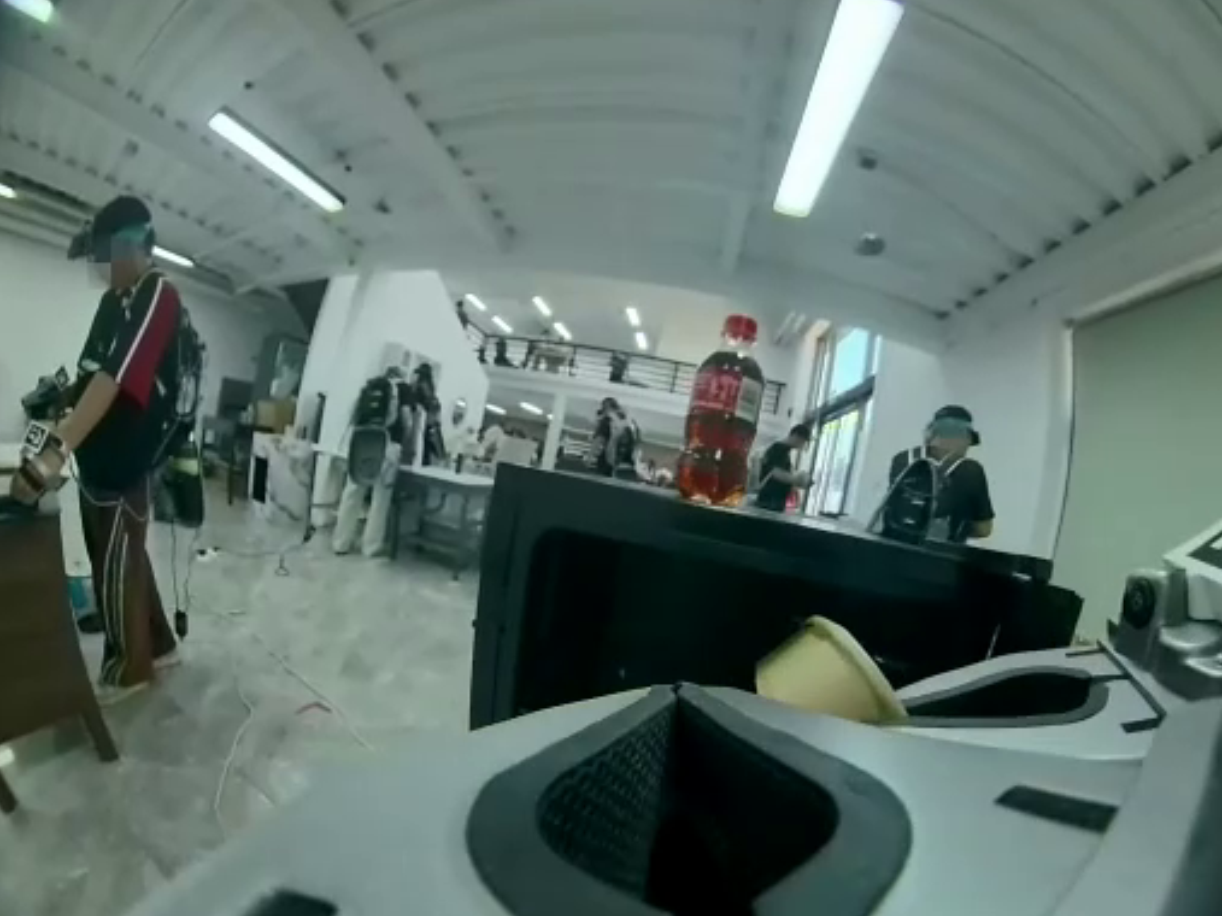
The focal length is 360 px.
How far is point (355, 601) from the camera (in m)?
1.82
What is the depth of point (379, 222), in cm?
223.3
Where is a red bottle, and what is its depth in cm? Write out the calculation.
Location: (719, 410)
Endpoints: (690, 403), (757, 415)
Span in the image = sqrt((757 - 690)^2 + (415 - 403)^2) = 68 px
Actual span: about 5.3 cm
Depth = focal length * actual span / span in the image = 360 * 5.3 / 68 = 28.1 cm
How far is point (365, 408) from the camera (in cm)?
254.5
